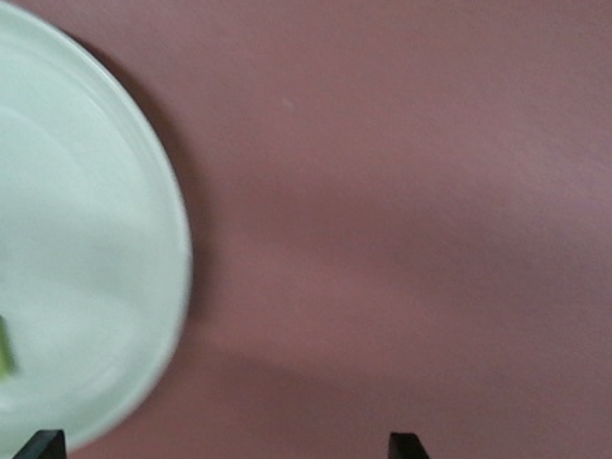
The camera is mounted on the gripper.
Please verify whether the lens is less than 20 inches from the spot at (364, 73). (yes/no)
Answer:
yes
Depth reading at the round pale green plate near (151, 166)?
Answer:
~8.3 inches
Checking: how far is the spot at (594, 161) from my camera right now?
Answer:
~9.6 inches
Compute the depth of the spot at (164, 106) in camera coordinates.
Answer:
~8.9 inches
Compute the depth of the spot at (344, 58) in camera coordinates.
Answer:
~8.9 inches
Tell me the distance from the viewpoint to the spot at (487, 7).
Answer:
~8.9 inches
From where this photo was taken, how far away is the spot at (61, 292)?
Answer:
~9.3 inches
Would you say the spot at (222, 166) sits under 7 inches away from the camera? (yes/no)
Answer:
no
